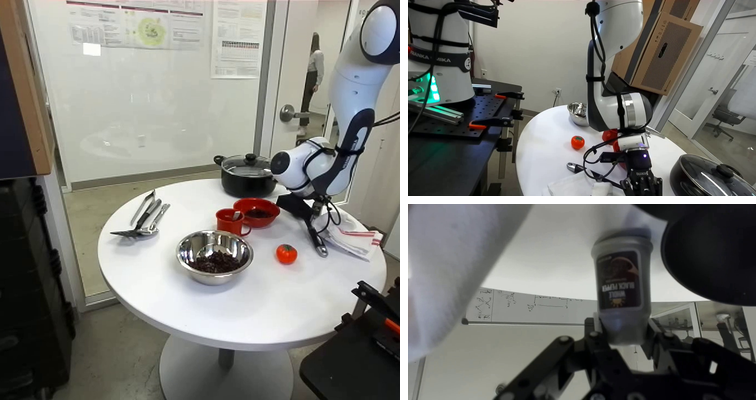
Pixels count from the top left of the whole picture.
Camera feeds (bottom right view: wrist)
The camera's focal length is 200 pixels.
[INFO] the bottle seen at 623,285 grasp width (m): 0.037
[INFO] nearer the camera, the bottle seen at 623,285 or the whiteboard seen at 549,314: bottle
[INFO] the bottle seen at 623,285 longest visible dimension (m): 0.078
